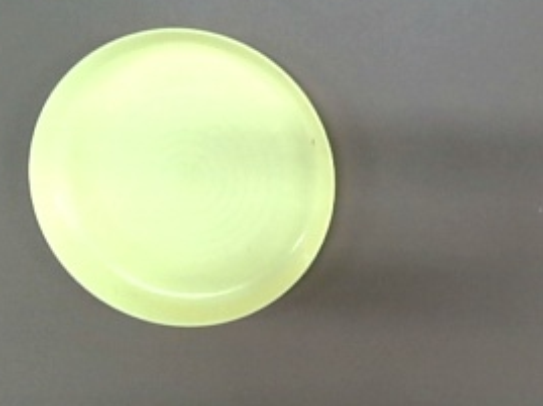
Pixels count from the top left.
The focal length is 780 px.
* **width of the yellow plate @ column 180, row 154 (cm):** 18.6
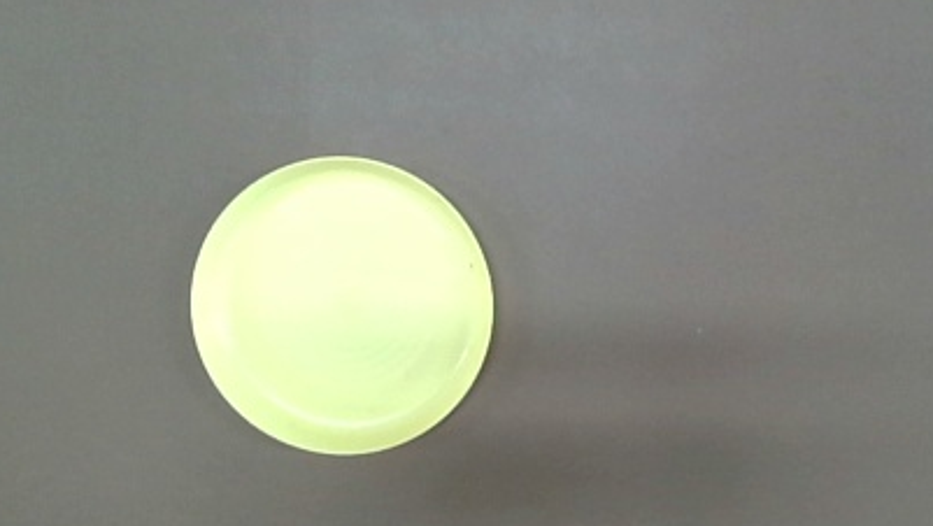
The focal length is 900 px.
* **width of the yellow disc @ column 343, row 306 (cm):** 18.6
